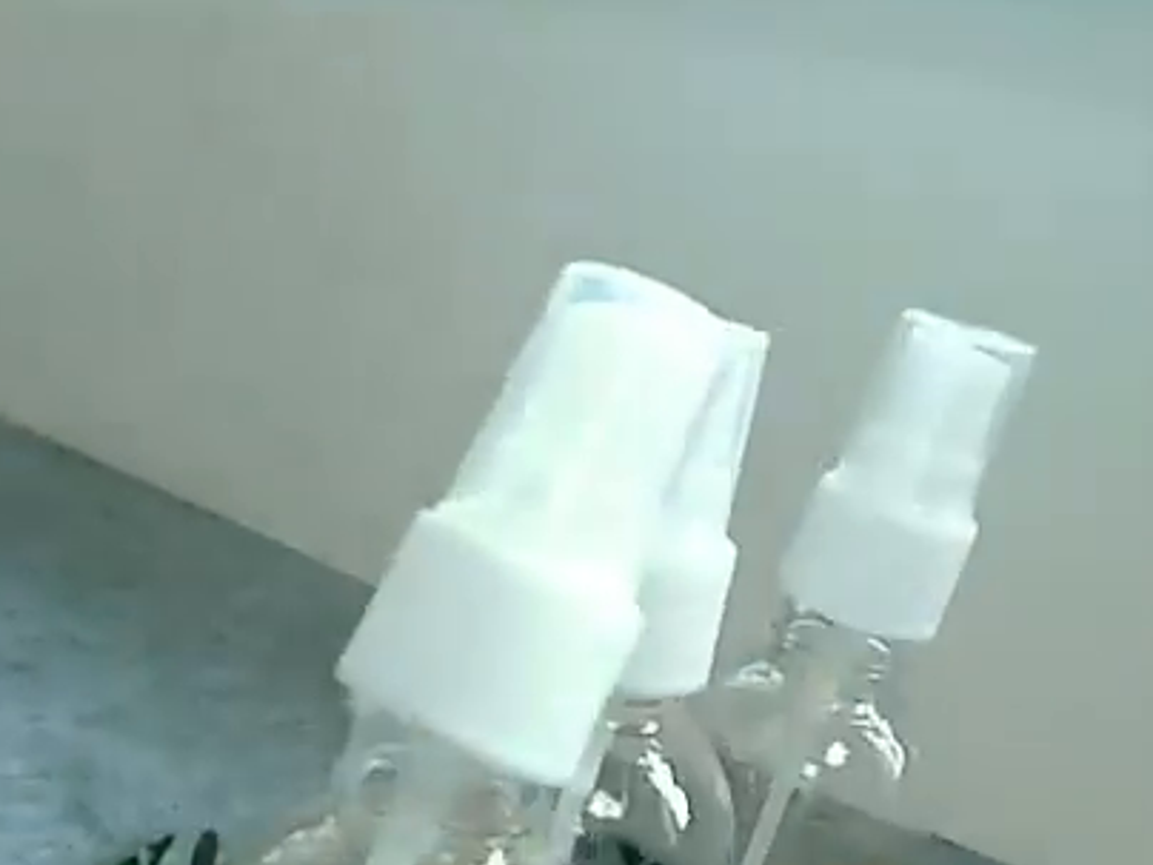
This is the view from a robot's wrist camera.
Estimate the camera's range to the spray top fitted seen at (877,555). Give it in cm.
Estimated at 17.5 cm.
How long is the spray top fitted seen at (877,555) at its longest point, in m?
0.043 m or so.
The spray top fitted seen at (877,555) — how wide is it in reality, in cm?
Close to 1.9 cm.
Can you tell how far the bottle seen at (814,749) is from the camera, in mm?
The camera is 184 mm from the bottle seen at (814,749).
